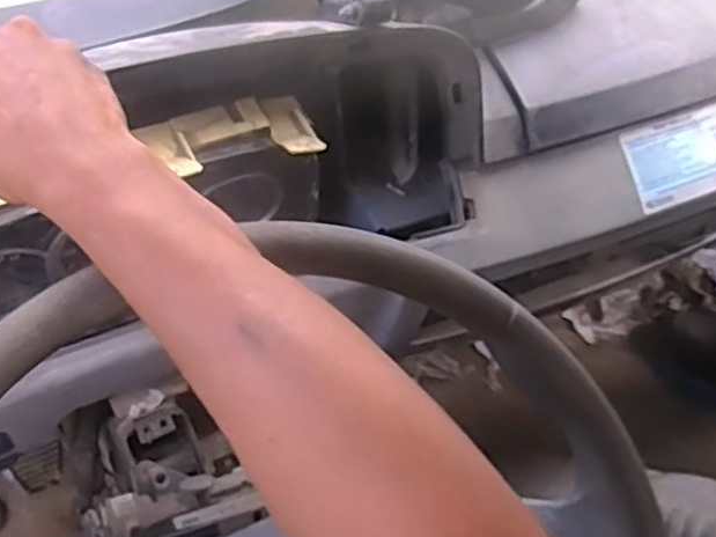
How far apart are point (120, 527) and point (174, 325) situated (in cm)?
25.7

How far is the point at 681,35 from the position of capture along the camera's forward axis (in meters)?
0.727

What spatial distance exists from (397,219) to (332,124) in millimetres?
115

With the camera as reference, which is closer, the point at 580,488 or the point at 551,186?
the point at 580,488

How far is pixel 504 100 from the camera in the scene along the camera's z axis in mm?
659

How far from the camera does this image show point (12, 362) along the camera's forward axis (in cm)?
32.2

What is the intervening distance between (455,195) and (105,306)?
37.5 centimetres

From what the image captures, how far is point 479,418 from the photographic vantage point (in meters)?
1.174

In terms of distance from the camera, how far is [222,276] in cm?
30.7

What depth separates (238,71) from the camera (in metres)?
0.563

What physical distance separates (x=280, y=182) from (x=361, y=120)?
8.7 centimetres

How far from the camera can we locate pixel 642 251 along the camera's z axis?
0.818 metres

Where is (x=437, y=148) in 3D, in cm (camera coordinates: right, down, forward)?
(6.5, -10.5, 66.2)

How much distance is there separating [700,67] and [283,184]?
386 mm

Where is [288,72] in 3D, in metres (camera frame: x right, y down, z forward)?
(-0.056, -0.158, 0.591)

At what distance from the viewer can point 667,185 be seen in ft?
2.355

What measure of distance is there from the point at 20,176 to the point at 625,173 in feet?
1.752

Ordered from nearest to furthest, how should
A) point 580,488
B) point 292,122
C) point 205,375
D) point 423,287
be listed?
point 205,375
point 423,287
point 580,488
point 292,122

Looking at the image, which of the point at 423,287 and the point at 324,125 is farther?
the point at 324,125

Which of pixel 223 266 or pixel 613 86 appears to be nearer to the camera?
pixel 223 266

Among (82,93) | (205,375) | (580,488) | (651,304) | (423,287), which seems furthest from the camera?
(651,304)

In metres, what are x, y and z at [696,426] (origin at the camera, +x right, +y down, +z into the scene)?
(0.417, 0.194, 1.086)

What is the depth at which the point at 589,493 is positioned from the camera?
0.461m
